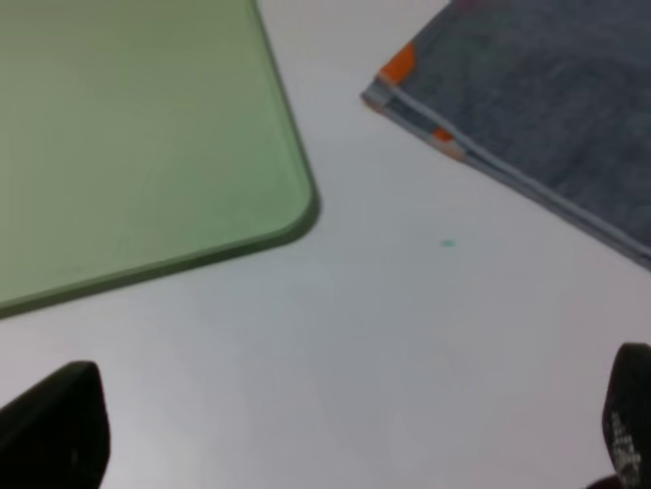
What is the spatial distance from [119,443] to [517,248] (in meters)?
0.271

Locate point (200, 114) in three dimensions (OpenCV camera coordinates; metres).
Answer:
(-0.097, -0.099, 0.477)

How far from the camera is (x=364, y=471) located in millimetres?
338

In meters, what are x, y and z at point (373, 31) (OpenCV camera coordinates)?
(0.039, -0.177, 0.521)

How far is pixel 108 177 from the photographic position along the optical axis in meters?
0.448

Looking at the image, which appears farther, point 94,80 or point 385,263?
point 94,80

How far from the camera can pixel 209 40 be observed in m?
0.521

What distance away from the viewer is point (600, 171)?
428 millimetres

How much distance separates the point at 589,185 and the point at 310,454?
255 mm

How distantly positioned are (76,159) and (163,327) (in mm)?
157

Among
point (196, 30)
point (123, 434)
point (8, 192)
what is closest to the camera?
point (123, 434)

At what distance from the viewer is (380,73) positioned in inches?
18.47

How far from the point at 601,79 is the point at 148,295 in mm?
364

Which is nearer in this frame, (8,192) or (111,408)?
(111,408)

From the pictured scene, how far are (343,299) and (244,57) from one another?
0.765 feet

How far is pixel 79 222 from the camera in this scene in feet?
1.406

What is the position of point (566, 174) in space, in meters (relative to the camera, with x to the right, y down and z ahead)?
(0.164, -0.047, 0.427)

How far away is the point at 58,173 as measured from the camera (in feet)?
1.483

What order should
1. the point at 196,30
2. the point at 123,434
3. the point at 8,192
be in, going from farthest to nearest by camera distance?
1. the point at 196,30
2. the point at 8,192
3. the point at 123,434

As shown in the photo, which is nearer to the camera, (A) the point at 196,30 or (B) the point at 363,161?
(B) the point at 363,161

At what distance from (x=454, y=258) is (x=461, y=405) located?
97 millimetres

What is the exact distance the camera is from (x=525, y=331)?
0.377m

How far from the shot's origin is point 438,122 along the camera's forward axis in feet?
1.476
